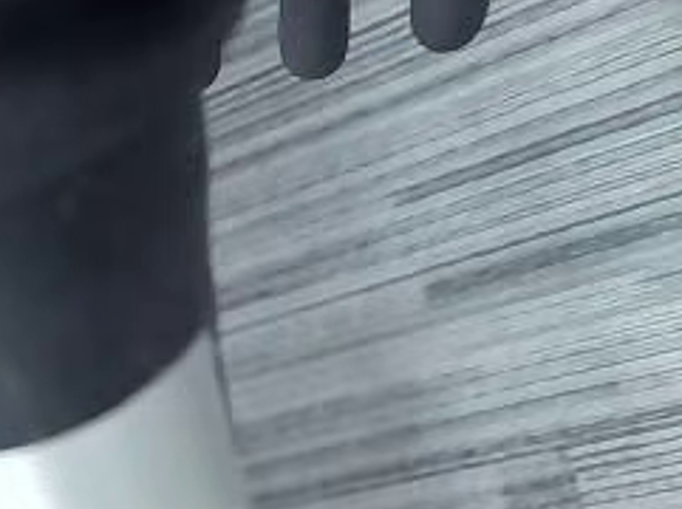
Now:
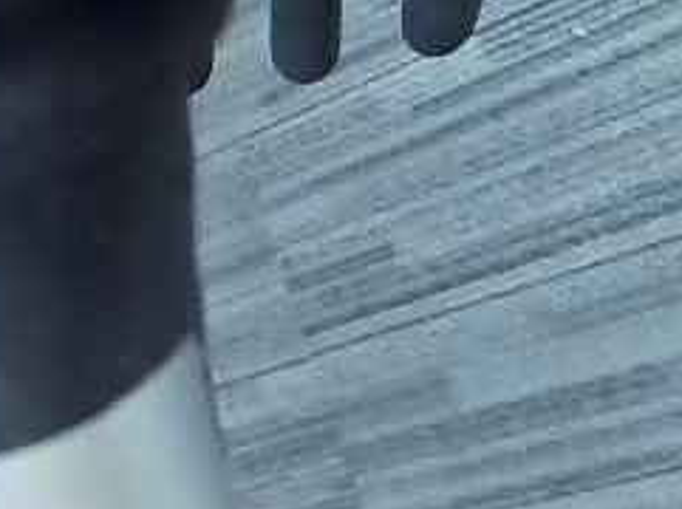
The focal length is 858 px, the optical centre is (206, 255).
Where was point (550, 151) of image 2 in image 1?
hidden
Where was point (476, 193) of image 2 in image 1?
hidden
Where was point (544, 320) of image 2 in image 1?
hidden
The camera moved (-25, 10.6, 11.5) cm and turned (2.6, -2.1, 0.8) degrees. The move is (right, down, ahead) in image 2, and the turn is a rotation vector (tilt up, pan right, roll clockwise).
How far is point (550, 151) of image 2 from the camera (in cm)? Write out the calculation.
Same point in image 1: hidden, so can't triangulate
Depth by eye ≈ 56.4 cm
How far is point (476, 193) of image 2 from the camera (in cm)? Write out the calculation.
Same point in image 1: hidden, so can't triangulate
Depth by eye ≈ 58.6 cm
